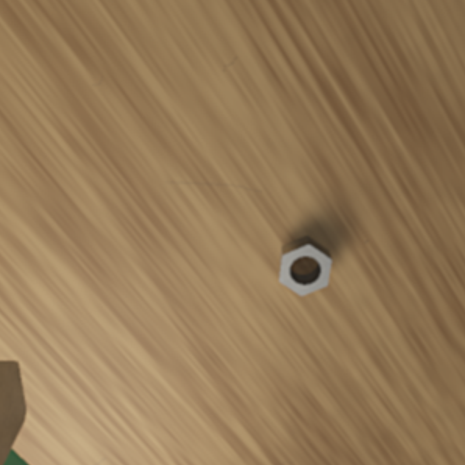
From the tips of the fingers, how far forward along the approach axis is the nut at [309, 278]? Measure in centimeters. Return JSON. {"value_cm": 13.3}
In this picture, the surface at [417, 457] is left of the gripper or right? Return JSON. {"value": "right"}
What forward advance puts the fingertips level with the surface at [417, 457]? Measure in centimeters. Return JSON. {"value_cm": 14.0}
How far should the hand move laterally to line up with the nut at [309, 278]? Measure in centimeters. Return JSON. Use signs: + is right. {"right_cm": 1.7}
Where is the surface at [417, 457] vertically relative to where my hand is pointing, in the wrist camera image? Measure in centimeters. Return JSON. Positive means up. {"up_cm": -13.2}
